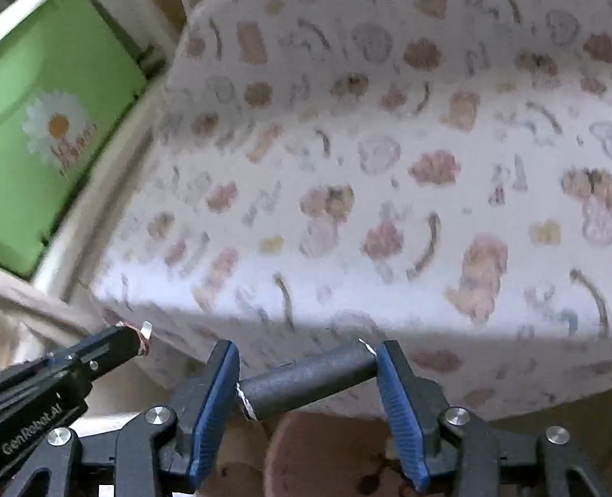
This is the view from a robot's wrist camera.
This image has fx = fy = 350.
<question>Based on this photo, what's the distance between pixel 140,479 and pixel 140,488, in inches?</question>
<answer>0.1in</answer>
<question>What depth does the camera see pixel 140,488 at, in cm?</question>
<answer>4.9cm</answer>
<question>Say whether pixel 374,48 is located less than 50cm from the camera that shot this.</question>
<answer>Yes</answer>
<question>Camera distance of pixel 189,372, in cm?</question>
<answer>46.4cm</answer>
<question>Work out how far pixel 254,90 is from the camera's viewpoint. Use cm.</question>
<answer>33.1cm</answer>
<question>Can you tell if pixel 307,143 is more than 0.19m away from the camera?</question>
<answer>Yes</answer>
